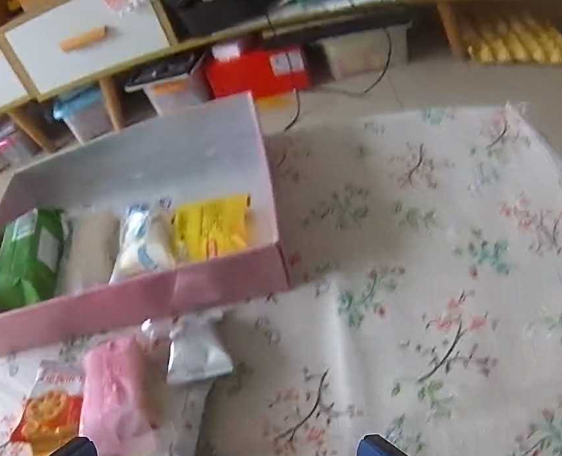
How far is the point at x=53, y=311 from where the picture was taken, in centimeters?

29.7 centimetres.

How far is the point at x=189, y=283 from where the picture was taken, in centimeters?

29.7 centimetres.

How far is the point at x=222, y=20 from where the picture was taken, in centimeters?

98.6 centimetres.

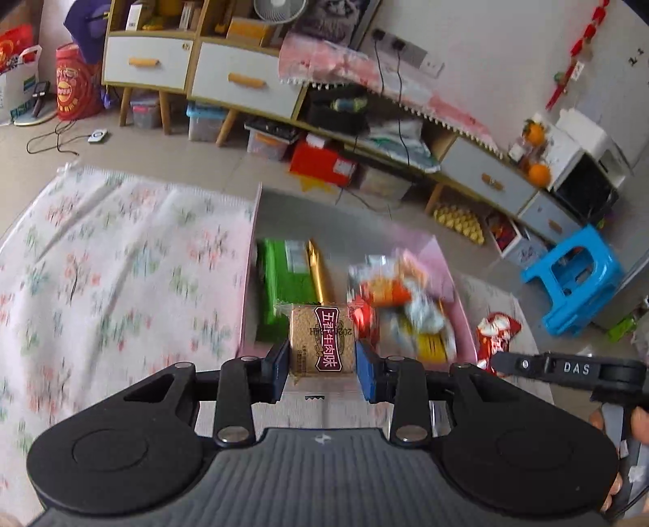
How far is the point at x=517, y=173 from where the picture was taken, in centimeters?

94.7 centimetres.

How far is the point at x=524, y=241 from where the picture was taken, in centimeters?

115.8 centimetres.

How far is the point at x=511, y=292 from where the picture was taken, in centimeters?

109.9 centimetres.

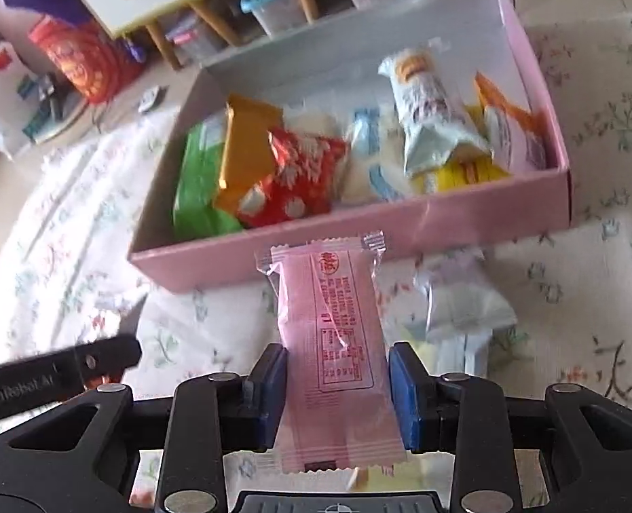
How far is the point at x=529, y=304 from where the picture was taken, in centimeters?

21.7 centimetres.

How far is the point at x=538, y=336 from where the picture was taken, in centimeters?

20.6 centimetres.

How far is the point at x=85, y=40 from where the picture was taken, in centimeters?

128.9 centimetres.

